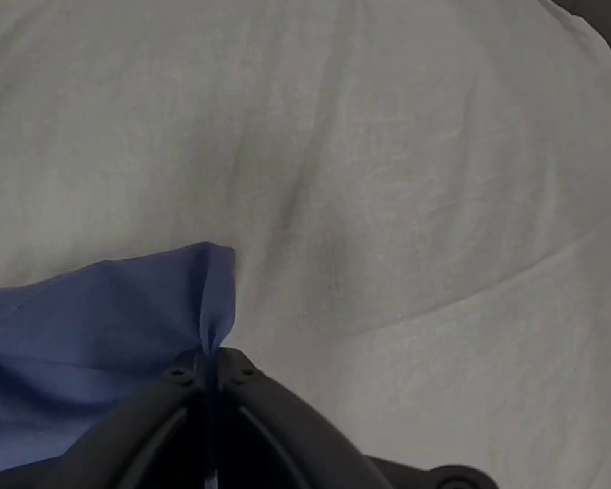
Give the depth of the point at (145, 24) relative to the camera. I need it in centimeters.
I'd estimate 21cm.

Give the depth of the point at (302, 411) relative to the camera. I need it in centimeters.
I'd estimate 8cm.

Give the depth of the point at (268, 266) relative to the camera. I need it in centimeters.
I'd estimate 16cm.

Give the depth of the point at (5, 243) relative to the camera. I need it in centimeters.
I'd estimate 13cm.

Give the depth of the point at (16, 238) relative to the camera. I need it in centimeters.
I'd estimate 13cm.

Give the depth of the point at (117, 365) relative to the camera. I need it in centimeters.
I'd estimate 12cm.

